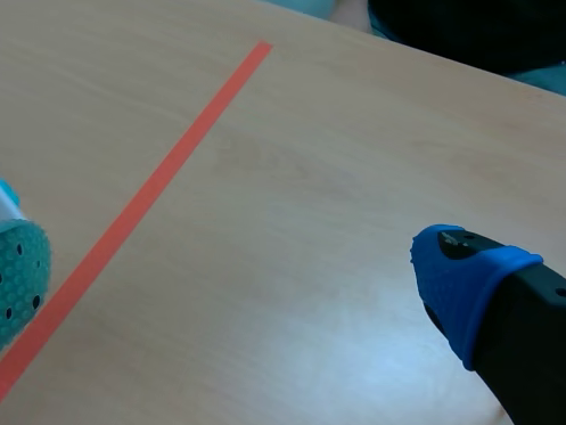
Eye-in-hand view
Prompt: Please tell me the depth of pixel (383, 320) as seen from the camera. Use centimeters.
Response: Roughly 37.5 cm from the viewpoint.

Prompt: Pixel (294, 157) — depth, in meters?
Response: Approximately 0.476 m.

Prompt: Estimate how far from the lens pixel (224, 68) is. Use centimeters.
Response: Roughly 55.2 cm.

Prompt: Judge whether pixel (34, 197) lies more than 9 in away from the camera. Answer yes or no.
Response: yes

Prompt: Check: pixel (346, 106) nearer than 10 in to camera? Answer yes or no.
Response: no

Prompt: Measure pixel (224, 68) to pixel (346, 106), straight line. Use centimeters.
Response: Just about 15.6 cm.

